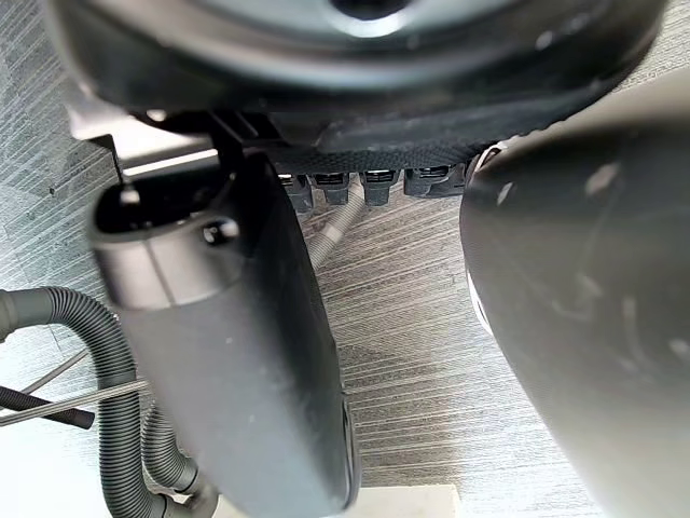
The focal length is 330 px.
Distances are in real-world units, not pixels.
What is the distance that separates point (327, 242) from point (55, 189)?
2.554ft

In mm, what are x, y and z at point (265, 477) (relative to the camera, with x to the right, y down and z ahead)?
(-18, 43, 67)

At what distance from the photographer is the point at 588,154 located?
8.1 centimetres

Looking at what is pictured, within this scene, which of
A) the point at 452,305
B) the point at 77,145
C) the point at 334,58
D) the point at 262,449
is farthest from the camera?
the point at 77,145

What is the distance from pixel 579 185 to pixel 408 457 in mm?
798

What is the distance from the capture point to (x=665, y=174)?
64 mm

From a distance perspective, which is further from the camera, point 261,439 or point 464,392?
point 464,392

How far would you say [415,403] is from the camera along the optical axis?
70.5cm

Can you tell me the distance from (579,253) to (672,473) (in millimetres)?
51

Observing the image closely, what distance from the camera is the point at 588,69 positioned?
47mm

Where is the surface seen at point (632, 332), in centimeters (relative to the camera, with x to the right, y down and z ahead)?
(5.9, 1.4, 6.9)

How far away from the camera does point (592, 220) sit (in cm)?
7.6

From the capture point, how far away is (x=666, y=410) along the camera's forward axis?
6.7 cm

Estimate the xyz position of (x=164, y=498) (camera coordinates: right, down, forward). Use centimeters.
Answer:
(-27.6, 34.3, 47.9)

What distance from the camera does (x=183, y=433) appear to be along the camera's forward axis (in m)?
0.061

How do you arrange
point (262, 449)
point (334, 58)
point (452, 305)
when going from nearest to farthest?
point (334, 58) → point (262, 449) → point (452, 305)

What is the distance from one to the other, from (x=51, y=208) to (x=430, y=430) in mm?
1106

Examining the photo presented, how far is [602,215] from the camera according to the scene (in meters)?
0.074

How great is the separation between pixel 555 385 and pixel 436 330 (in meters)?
0.590

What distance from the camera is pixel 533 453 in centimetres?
65.7

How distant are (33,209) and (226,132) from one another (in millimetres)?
1186

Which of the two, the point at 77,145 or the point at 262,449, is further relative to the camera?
the point at 77,145

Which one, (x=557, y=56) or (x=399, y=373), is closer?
(x=557, y=56)
